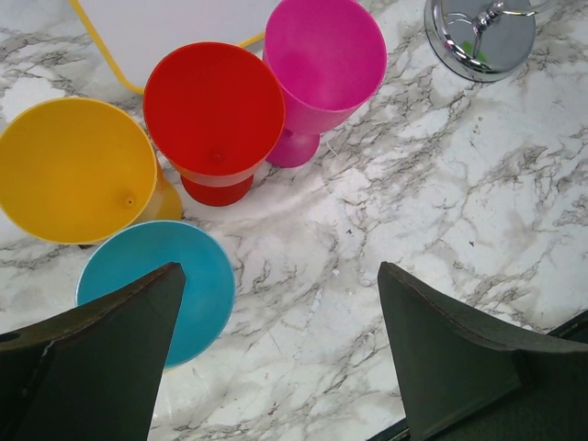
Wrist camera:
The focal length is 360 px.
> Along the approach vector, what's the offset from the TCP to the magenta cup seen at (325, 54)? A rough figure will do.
21 cm
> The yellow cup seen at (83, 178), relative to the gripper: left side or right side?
left
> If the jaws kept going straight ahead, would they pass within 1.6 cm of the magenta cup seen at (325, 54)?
no
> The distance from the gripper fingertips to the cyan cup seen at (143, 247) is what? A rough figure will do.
12 cm
